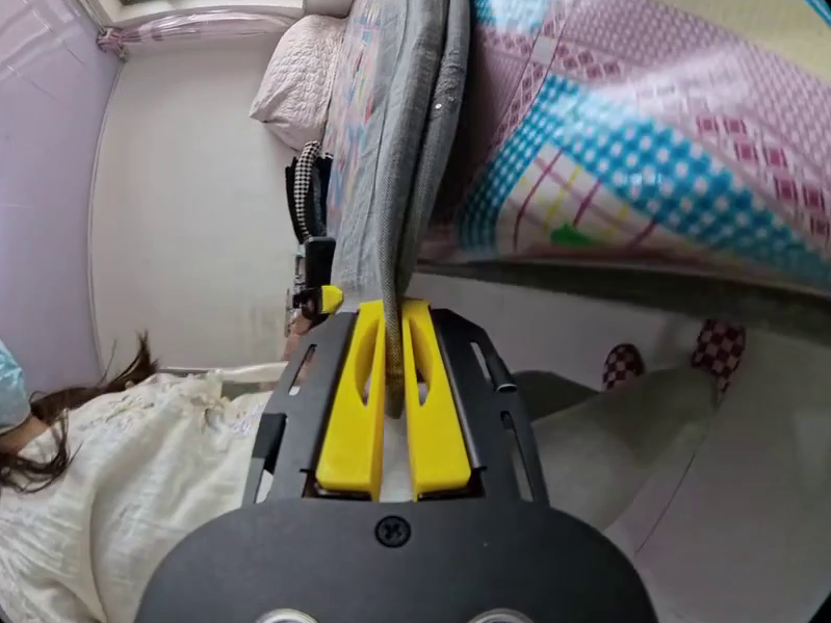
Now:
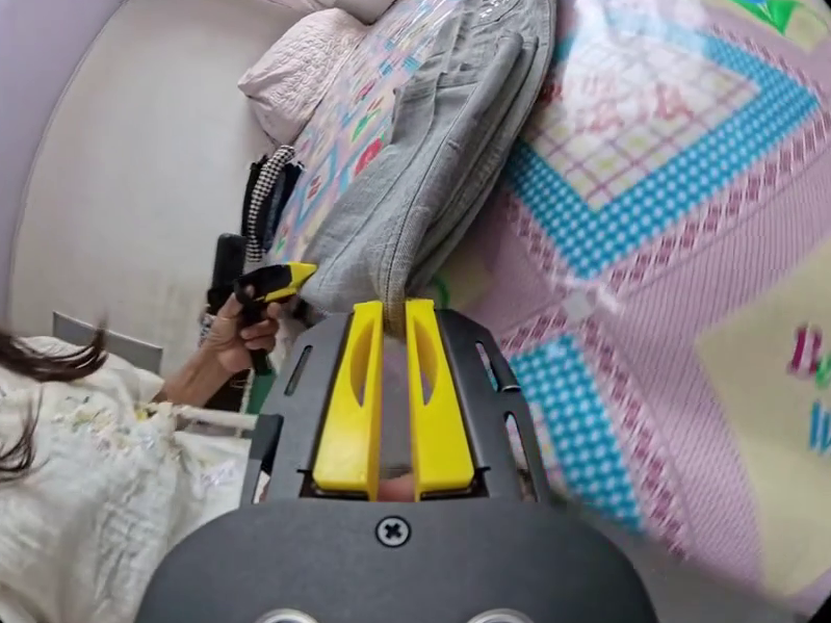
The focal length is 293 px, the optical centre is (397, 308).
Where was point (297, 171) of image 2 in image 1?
[328, 161]
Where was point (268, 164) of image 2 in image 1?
[299, 164]
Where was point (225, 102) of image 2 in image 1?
[244, 135]
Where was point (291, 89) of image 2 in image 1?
[299, 100]
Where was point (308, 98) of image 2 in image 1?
[317, 102]
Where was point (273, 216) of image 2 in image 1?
[319, 209]
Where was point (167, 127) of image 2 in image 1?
[202, 174]
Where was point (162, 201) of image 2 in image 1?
[221, 238]
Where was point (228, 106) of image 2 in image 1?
[248, 138]
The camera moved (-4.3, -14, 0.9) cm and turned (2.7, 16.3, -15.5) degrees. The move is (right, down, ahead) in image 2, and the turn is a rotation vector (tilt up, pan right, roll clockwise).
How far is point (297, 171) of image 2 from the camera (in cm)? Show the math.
Match in image 1: (328, 161)
Lens distortion: too large to triangulate
Depth: about 118.7 cm
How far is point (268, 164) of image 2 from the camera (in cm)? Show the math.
Match in image 1: (299, 164)
Lens distortion: too large to triangulate
Depth: about 107.5 cm
